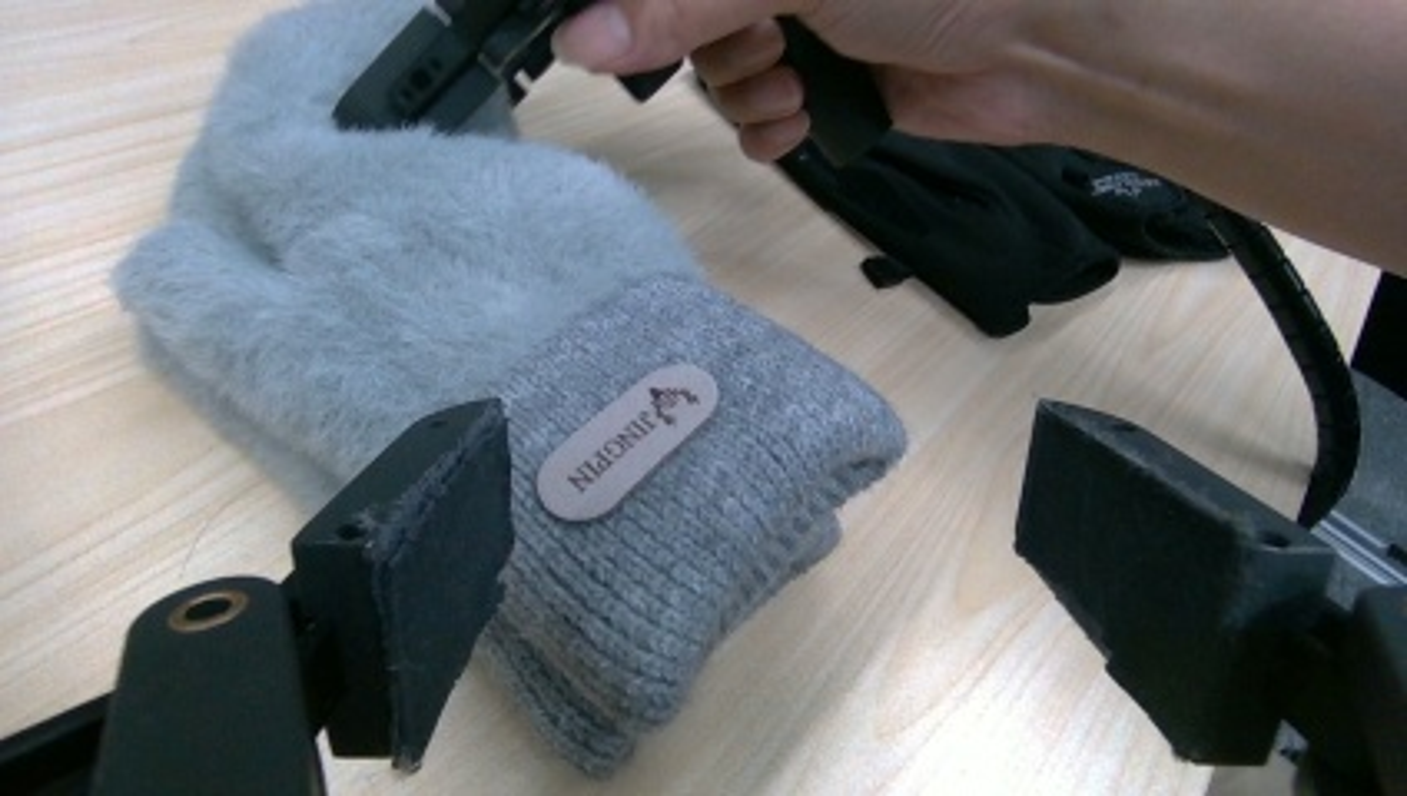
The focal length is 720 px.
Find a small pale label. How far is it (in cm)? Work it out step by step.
Pixel: (608, 456)
Edges: (549, 510), (705, 371)
Size in the image = sqrt((705 - 549)**2 + (510 - 371)**2) = 209 px
True size ~ 4.0 cm
Depth = focal length * true size / size in the image = 720 * 4.0 / 209 = 13.8 cm
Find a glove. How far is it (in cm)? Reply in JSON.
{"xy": [379, 276], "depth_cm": 16.0}
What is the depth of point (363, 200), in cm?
16.8
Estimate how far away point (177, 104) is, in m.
0.254
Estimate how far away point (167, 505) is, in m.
0.166
